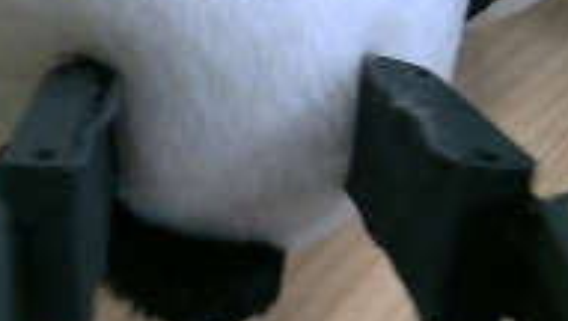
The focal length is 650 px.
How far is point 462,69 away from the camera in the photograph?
0.25 m

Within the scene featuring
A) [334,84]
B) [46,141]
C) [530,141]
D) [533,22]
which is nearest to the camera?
[46,141]

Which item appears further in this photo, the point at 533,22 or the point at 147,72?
the point at 533,22

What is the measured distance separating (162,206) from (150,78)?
20 mm

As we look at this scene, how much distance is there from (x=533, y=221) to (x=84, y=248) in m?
0.05

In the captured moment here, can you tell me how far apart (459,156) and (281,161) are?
2.8 centimetres

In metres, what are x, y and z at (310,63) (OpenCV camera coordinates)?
(0.003, -0.014, 0.091)

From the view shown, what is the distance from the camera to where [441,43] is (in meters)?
0.11

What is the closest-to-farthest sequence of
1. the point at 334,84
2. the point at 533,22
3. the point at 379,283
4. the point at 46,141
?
the point at 46,141 < the point at 334,84 < the point at 379,283 < the point at 533,22

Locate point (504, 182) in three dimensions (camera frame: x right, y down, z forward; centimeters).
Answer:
(2.3, 0.2, 7.6)

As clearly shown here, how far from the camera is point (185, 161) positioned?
9.2 cm

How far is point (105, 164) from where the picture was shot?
0.08 m

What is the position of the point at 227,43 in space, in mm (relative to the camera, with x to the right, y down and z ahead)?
(-8, -16, 86)

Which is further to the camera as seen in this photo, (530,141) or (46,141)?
(530,141)

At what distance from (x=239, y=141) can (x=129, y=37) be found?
2.1cm

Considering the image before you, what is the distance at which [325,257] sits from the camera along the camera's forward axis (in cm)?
18.2

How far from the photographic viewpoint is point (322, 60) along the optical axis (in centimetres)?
9.2

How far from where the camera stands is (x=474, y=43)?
10.53 inches

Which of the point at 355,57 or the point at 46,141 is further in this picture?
the point at 355,57

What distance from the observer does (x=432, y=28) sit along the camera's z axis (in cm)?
10.6

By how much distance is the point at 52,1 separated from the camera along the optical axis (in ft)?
0.27

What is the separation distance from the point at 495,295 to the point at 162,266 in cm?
4.5
